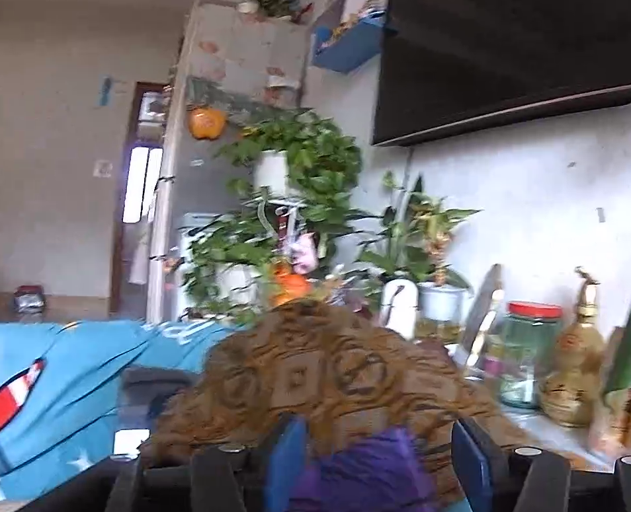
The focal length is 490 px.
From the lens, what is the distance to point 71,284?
386.1 cm

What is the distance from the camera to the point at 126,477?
0.077 metres

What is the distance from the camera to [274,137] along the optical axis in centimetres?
149.9

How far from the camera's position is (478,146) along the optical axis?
103.3cm

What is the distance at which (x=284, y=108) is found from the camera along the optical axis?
2303 millimetres

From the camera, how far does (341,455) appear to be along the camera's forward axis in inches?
7.67

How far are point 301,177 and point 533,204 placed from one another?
767 millimetres

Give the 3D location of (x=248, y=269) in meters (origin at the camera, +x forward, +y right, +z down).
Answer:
(1.446, -0.198, 0.037)

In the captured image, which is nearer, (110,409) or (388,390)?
(388,390)

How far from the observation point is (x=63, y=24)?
3695mm

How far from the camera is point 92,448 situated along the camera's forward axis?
1.355 ft

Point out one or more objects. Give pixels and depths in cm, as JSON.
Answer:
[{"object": "wall TV", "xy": [520, 11], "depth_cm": 84.8}]

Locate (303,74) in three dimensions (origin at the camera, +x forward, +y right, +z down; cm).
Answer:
(231.8, -7.3, -89.1)

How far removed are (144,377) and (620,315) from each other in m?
0.651

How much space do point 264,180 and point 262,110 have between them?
906 millimetres

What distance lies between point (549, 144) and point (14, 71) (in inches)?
173.68

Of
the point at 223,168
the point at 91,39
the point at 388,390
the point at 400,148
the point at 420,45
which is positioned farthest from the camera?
the point at 91,39

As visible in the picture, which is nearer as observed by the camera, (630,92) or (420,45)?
(630,92)
